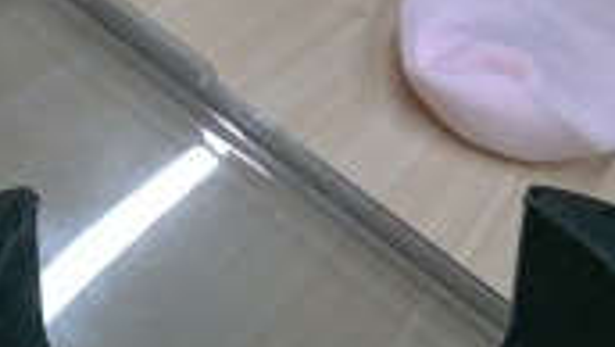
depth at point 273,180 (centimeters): 18.9
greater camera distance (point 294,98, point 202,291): point 294,98
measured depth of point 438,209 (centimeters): 20.3
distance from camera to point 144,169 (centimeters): 17.8
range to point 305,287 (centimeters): 17.3
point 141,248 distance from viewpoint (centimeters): 16.5
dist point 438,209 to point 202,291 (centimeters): 6.9
